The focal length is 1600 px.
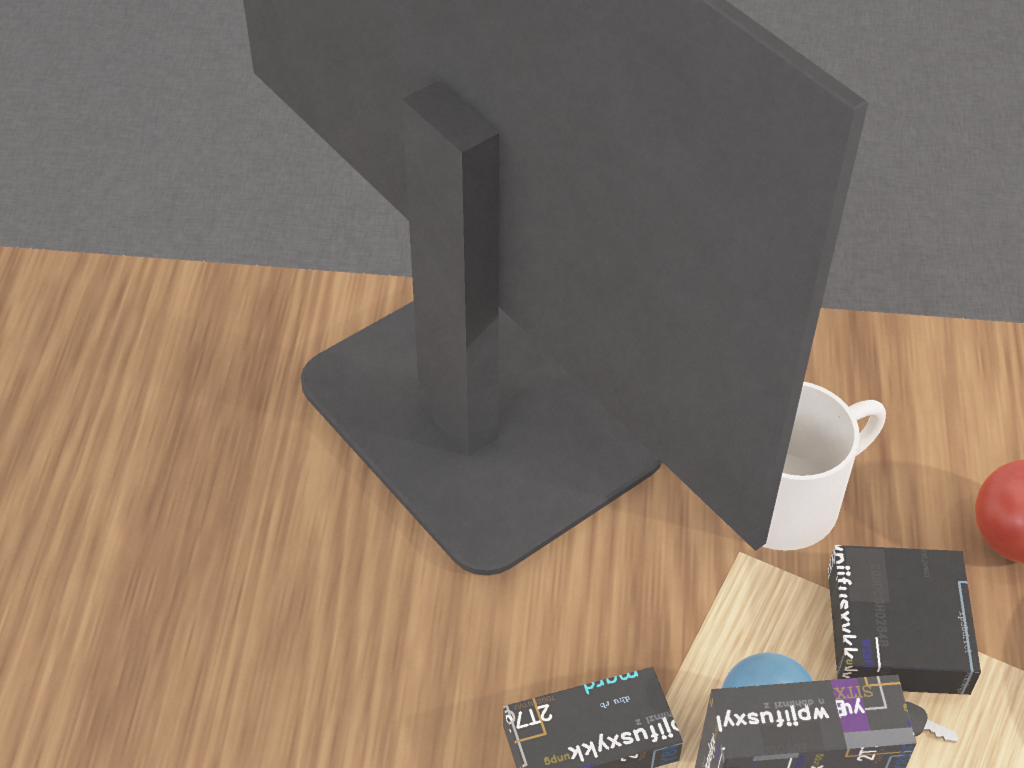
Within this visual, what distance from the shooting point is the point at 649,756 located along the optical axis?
3.016 ft

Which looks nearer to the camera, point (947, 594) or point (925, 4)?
point (947, 594)

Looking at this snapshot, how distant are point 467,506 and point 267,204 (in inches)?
55.47

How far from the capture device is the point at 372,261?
229.3 centimetres

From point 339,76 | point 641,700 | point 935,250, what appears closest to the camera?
point 641,700

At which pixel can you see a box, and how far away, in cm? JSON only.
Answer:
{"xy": [904, 617], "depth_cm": 96.7}

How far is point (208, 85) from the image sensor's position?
253.4cm

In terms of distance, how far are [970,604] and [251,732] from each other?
1.440ft

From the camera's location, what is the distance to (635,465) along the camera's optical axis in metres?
1.06

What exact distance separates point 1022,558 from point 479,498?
1.129 feet

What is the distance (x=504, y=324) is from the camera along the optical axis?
1140 millimetres

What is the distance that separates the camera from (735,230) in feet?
2.40

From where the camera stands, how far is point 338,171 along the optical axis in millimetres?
2411

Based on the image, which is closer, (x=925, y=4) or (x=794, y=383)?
(x=794, y=383)

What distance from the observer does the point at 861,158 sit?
7.999 feet

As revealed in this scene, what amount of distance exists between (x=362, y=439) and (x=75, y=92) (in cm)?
163.9

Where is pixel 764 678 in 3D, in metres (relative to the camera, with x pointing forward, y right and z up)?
(0.909, 0.143, -0.167)

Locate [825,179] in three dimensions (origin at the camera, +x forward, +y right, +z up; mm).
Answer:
(662, 129, 84)
